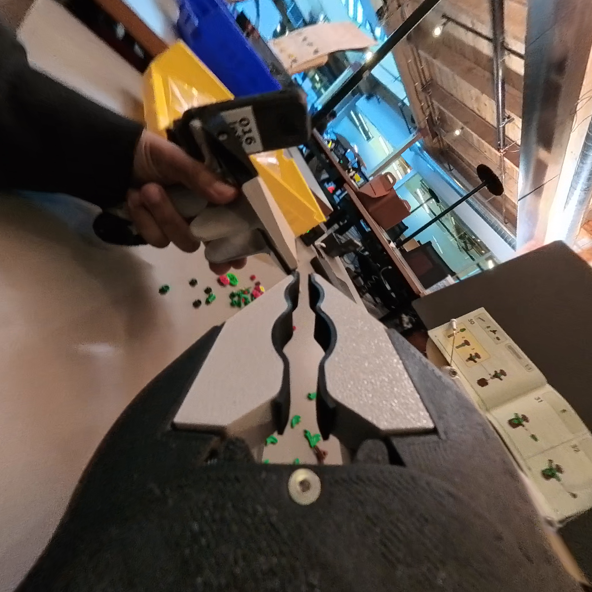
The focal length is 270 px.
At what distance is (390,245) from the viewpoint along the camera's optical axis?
2.00 metres

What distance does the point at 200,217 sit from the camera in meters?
0.19

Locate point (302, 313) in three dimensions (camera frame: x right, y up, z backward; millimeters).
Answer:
(13, -29, -457)

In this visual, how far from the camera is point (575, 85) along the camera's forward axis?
2492 millimetres

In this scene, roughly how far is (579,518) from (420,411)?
461 millimetres

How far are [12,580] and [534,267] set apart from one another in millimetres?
648

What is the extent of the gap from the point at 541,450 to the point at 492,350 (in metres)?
0.14

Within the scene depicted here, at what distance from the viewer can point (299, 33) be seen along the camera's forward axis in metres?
1.18

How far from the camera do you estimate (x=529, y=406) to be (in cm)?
36.9

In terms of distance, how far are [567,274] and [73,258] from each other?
657 mm

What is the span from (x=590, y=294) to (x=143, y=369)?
2.023ft

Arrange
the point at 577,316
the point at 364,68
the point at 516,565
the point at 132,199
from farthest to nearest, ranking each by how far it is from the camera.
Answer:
the point at 364,68 > the point at 577,316 > the point at 132,199 > the point at 516,565

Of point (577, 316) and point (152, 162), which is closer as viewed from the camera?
point (152, 162)

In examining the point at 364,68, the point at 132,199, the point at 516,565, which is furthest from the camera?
the point at 364,68

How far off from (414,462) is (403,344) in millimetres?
37

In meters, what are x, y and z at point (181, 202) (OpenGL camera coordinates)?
(-0.087, 0.071, -0.211)

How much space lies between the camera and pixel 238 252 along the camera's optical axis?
20.3 centimetres

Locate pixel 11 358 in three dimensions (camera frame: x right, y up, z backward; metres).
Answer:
(-0.156, -0.034, -0.155)

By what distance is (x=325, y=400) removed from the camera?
72 millimetres

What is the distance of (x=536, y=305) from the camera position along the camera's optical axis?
0.43 metres

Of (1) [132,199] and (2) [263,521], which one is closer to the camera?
(2) [263,521]

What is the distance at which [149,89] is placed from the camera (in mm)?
389
